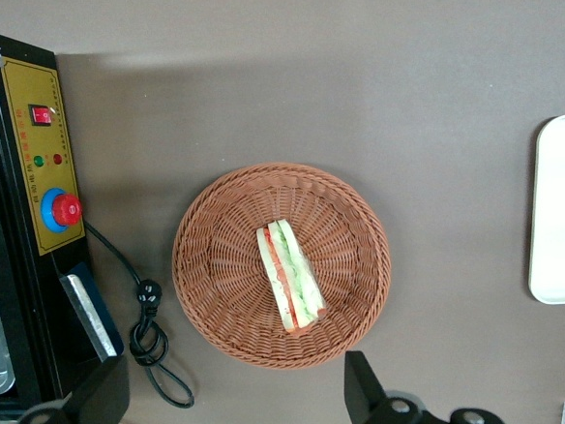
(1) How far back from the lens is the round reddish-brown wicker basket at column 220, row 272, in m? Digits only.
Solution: 0.555
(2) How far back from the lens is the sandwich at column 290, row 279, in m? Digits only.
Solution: 0.461
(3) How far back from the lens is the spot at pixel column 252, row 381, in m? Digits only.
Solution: 0.597
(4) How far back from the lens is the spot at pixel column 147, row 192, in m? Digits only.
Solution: 0.549
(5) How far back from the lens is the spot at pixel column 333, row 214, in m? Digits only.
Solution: 0.525
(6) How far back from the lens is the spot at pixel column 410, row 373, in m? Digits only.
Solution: 0.573
